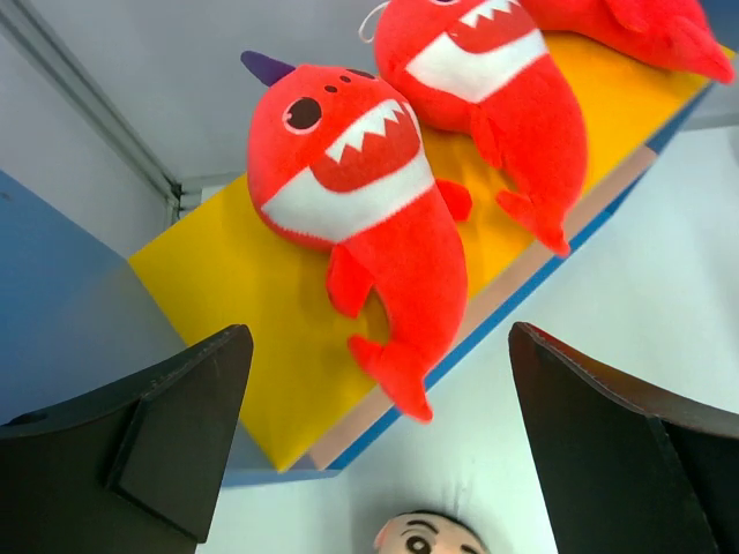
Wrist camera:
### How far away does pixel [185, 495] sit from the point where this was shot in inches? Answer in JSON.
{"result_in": 4.0}

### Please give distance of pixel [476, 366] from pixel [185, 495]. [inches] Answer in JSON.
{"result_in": 19.6}

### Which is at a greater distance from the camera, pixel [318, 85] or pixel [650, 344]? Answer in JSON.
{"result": "pixel [650, 344]"}

